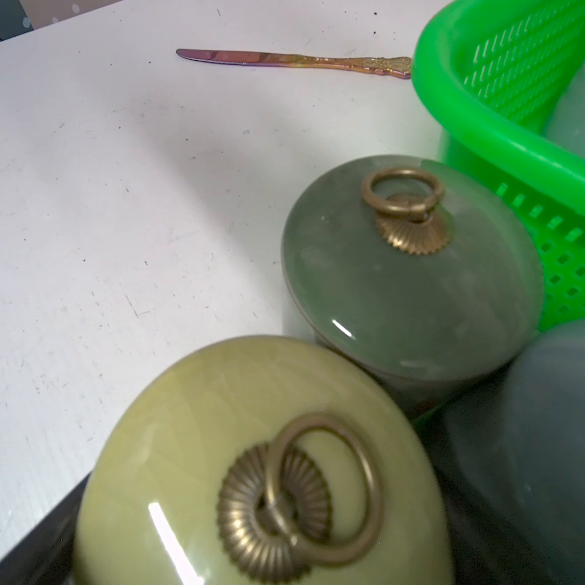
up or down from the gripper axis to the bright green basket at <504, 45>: up
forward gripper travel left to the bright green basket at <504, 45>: 15.0 cm
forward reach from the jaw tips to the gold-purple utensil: 29.2 cm
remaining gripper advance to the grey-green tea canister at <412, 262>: 2.5 cm
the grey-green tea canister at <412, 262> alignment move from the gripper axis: 4.1 cm right; 5.1 cm up
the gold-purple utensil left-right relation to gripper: right
